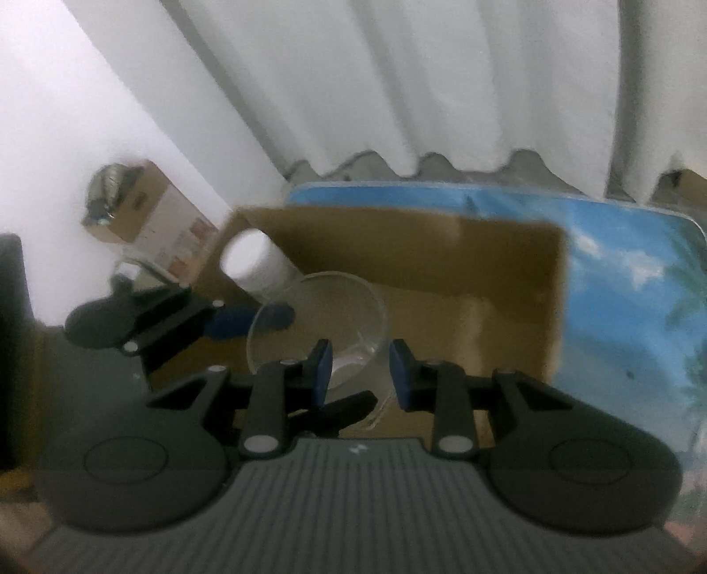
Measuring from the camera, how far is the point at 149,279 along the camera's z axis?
113.6 centimetres

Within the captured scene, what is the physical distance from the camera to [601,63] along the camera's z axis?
1.492ft

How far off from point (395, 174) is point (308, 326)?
3.492ft

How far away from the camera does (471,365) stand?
26.4cm

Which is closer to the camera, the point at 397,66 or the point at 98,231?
the point at 397,66

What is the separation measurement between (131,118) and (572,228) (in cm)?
118.0

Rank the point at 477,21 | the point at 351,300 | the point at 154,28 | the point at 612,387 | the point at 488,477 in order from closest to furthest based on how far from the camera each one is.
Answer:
1. the point at 488,477
2. the point at 351,300
3. the point at 612,387
4. the point at 477,21
5. the point at 154,28

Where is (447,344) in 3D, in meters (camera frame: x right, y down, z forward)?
(0.080, 0.067, 0.283)

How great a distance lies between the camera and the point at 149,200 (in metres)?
1.011

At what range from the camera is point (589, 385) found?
8.34 inches

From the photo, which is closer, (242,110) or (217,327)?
(217,327)

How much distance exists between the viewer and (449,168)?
108.5 centimetres

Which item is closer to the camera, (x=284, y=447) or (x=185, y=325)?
(x=284, y=447)

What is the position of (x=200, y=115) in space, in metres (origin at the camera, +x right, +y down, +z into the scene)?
(-0.532, -0.521, 0.935)

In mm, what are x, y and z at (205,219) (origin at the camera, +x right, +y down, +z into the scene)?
(-637, -212, 1264)

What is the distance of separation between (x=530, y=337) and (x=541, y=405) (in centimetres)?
21.0

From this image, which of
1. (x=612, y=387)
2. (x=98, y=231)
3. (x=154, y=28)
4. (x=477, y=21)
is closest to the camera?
(x=612, y=387)

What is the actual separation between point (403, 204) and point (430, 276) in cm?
14.5

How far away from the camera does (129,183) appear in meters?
0.957

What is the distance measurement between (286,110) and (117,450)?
1191mm

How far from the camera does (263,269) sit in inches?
11.01

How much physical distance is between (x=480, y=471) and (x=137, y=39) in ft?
3.829

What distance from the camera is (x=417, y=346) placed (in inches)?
11.56
